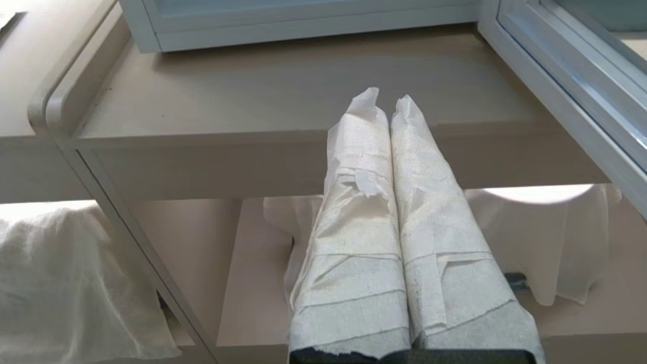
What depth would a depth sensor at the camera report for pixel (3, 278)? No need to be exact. ~79 centimetres
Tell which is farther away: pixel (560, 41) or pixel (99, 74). pixel (99, 74)
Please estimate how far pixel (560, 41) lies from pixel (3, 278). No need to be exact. ~88 centimetres
